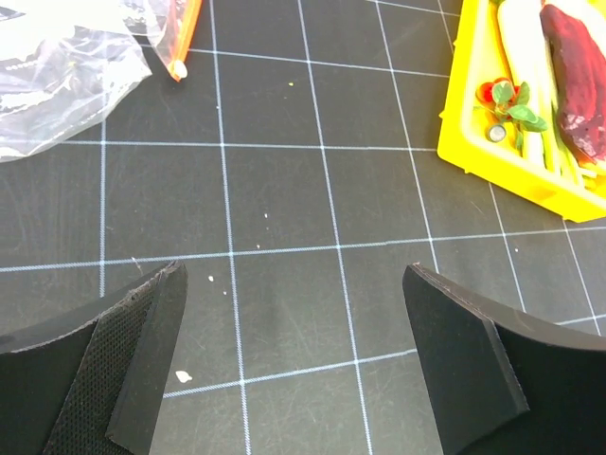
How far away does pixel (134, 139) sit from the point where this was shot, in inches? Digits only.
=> 13.1
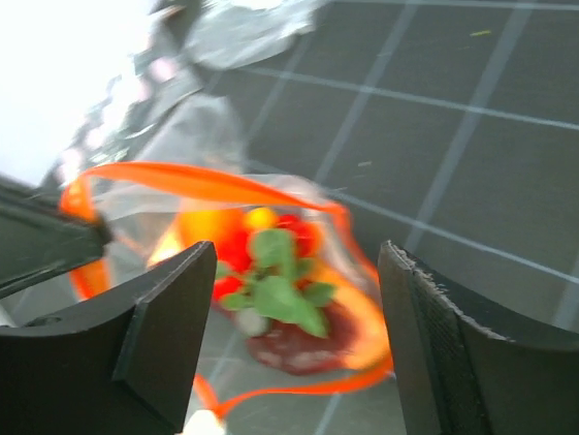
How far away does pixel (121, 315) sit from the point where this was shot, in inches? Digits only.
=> 3.2
